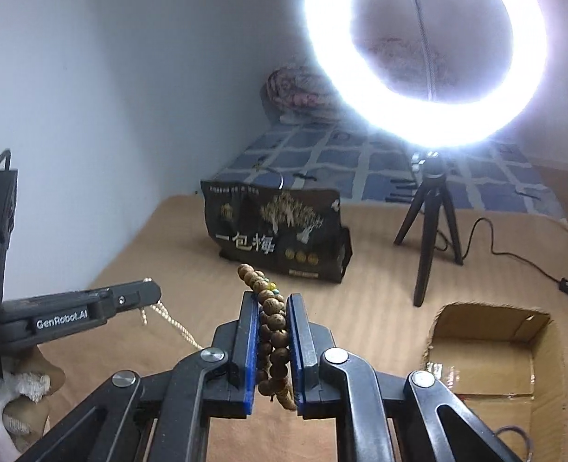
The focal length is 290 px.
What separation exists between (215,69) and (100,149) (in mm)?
498

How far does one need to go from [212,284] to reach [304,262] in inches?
6.41

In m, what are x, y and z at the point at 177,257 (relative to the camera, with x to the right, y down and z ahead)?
(-0.207, 0.053, 0.531)

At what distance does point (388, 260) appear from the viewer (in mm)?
438

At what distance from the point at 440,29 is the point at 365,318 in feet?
1.179

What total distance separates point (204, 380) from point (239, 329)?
0.090 feet

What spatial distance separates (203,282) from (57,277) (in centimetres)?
31.5

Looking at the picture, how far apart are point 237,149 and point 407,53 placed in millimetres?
808

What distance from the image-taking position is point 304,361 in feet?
0.262

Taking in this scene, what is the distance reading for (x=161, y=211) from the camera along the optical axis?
0.668 m

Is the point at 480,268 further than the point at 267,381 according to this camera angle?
Yes

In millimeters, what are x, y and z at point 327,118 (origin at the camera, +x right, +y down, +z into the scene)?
(178, -446, 1064)

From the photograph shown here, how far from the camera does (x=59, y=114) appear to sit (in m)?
0.392

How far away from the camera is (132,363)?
0.344m

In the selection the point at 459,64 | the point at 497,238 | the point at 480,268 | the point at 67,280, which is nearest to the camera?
the point at 459,64

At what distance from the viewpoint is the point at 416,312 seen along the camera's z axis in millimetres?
350

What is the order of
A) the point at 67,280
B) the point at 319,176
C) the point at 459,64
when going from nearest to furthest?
the point at 459,64, the point at 67,280, the point at 319,176

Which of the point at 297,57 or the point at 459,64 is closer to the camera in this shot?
the point at 459,64

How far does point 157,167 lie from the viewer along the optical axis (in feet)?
2.184

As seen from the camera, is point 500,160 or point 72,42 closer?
point 72,42

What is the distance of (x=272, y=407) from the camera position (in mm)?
280

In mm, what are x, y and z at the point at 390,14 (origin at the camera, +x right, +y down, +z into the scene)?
(117, -226, 222)

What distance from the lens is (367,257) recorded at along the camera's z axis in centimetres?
45.1
